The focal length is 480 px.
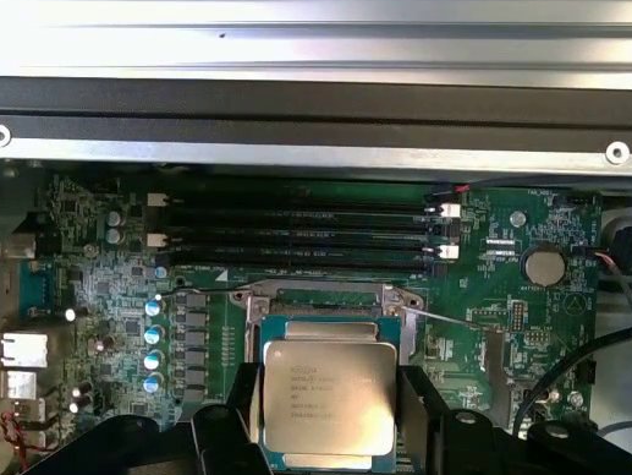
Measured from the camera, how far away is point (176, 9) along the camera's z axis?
27.9 cm

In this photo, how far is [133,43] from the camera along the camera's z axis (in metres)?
0.28

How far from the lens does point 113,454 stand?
0.286 ft

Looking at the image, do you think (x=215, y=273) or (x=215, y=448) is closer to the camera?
(x=215, y=448)

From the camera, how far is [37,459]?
25.1cm

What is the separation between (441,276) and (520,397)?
0.260 ft

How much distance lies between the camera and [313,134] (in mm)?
107

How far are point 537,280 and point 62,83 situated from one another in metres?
0.24

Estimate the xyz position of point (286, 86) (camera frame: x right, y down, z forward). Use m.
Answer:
(-0.007, -0.033, 0.106)

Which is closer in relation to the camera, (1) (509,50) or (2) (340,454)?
(2) (340,454)

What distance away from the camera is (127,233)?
26.0 centimetres

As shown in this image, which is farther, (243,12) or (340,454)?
(243,12)

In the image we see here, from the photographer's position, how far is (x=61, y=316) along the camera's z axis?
25.9cm

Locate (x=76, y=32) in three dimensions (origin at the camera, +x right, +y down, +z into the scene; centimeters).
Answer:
(-14.3, -12.2, 27.9)

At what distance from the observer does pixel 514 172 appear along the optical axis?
11.0 centimetres

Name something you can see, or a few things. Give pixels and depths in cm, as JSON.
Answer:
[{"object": "cpu", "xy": [329, 400], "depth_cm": 14.1}]

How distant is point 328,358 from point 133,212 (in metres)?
0.17

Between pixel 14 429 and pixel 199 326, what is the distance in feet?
0.36
